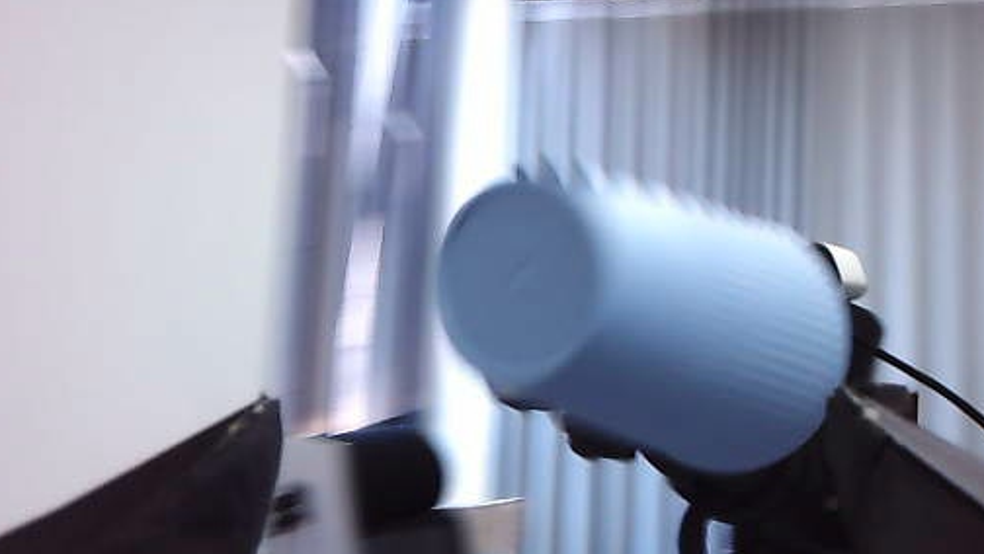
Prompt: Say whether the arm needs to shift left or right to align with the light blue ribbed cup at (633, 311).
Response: The answer is right.

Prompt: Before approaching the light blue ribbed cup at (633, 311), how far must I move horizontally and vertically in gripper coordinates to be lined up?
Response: Move the gripper 2.0 cm right and 2.4 cm down.

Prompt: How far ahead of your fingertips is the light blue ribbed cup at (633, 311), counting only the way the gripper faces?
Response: It's 9.1 cm.

